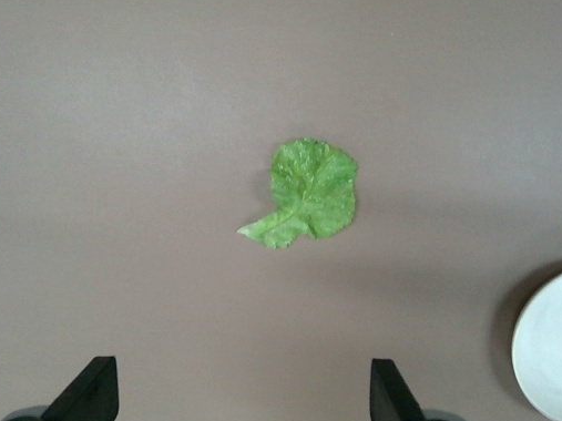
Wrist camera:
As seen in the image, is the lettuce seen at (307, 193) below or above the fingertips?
above
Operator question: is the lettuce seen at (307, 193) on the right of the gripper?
yes
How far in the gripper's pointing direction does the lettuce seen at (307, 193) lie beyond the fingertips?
approximately 0.391 m
